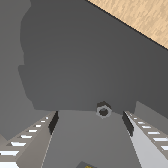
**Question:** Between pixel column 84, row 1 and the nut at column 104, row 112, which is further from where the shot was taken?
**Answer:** I think the nut at column 104, row 112.

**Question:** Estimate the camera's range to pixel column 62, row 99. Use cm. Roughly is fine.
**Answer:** I'd estimate 10 cm.

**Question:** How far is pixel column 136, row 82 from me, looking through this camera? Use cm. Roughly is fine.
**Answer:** Close to 9 cm.

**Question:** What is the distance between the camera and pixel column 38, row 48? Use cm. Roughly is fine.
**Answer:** Estimated at 8 cm.

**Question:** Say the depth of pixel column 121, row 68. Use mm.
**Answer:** About 84 mm.

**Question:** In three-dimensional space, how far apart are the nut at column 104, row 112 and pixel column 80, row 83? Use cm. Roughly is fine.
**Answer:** Approximately 5 cm.

